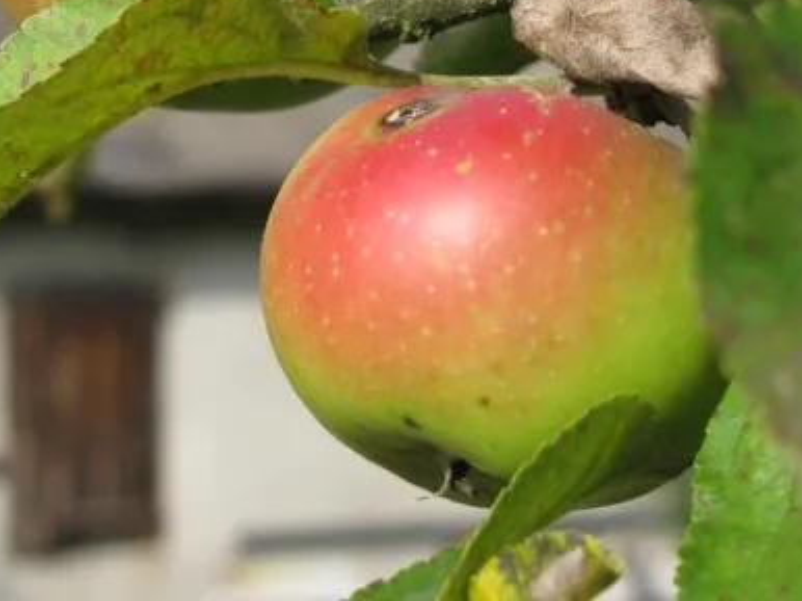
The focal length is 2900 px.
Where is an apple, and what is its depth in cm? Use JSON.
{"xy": [489, 285], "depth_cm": 43.7}
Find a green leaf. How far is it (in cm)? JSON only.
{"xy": [1, 163], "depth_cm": 43.6}
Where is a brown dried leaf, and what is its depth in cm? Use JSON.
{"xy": [618, 23], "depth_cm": 44.7}
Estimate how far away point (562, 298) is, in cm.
43.4
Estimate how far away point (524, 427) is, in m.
0.443
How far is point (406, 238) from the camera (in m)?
0.446
